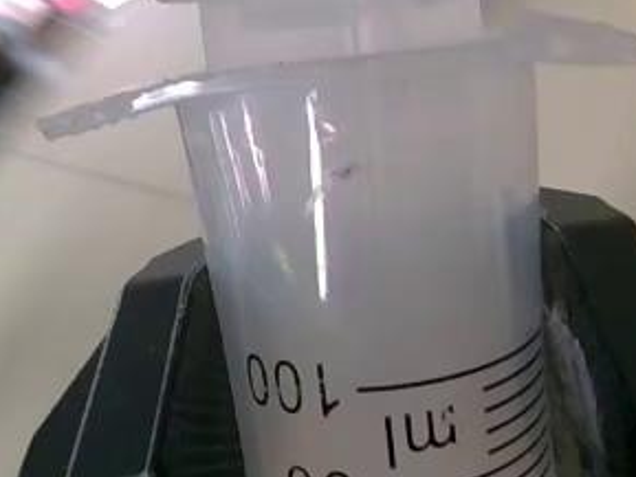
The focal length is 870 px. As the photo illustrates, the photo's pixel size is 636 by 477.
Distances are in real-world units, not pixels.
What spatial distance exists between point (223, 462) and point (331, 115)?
33 millimetres

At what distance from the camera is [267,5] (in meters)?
0.075

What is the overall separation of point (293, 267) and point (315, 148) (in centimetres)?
1.1

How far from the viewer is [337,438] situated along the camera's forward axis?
8.0 cm

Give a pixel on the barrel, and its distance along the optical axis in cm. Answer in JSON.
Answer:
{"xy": [379, 313], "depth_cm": 7.7}

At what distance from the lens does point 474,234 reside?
0.077m

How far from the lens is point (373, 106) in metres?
0.073

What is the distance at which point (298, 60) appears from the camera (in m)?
0.076

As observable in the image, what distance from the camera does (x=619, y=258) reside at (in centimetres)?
7.7

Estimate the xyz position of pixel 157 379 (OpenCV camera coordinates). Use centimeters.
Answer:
(-1.3, 1.2, 7.2)

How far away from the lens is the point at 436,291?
0.077 metres

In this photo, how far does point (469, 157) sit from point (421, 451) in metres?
0.027

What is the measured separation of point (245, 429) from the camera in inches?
3.35

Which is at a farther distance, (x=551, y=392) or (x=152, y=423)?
(x=551, y=392)

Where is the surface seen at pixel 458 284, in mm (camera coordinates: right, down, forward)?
(12, 4, 77)

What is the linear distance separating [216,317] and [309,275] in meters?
0.014
